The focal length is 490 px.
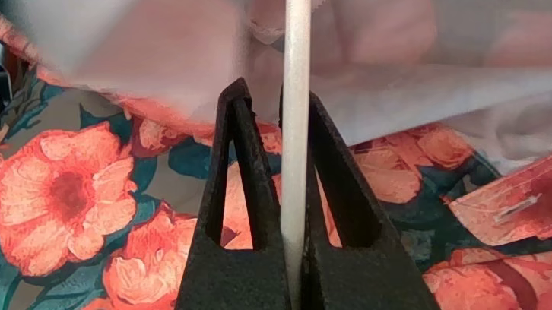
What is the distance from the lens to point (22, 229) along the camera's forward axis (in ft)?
1.010

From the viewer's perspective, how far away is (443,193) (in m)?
0.236

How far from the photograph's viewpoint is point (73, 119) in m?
0.333

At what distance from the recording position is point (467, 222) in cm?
22.6

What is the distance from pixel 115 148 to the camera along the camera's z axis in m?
0.324

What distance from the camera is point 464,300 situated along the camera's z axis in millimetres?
205
